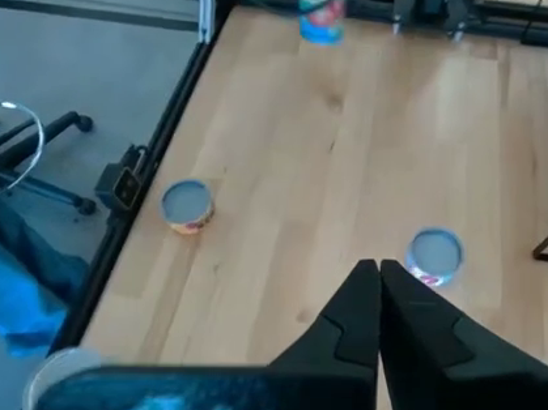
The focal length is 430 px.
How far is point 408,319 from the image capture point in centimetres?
7.2

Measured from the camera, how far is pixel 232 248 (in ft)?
1.787

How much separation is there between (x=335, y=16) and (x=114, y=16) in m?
1.848

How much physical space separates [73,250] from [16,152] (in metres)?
0.423

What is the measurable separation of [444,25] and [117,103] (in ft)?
4.790

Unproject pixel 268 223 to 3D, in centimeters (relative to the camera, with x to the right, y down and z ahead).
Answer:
(-0.5, 2.5, 55.6)

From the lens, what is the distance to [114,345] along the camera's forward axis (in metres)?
0.501

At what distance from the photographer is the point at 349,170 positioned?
1.919 ft

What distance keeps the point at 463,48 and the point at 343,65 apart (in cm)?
21.1

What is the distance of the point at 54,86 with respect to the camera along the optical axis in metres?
1.914

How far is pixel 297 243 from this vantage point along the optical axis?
537mm

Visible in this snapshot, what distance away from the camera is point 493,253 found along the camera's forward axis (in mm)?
499

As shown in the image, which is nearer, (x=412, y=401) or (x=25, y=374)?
(x=412, y=401)

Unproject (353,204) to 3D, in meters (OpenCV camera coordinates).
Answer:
(0.108, -0.001, 0.557)

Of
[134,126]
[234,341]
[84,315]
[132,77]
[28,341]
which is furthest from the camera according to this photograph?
[132,77]

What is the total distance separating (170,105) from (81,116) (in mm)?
1206

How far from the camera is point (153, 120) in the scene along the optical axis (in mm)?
1748

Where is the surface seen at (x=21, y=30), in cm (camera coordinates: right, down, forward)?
(-116.4, -81.3, 213.7)

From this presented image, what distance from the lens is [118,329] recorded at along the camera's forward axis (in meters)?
0.509

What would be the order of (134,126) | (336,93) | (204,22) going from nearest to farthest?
(336,93) < (204,22) < (134,126)

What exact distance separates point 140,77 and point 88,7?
0.613 meters

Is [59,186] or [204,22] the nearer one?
[204,22]

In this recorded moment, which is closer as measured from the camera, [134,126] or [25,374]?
[25,374]
